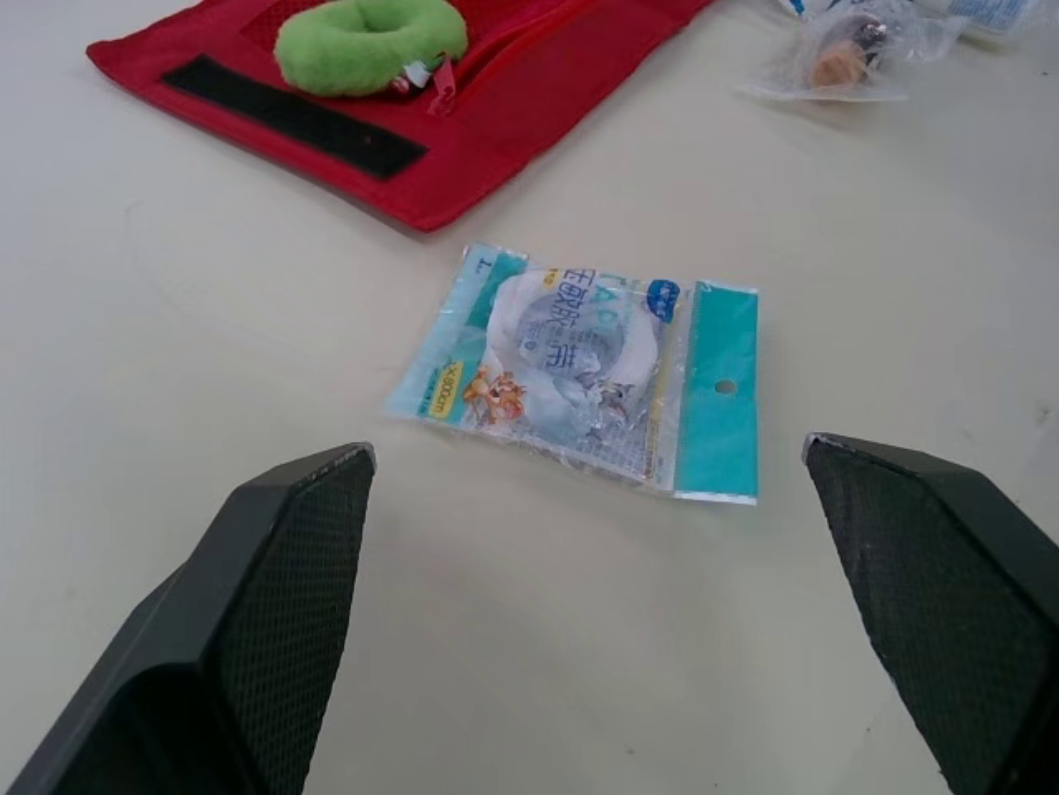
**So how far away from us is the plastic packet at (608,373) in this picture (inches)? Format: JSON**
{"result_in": 6.7}

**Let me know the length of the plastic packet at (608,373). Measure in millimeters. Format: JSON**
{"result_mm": 91}

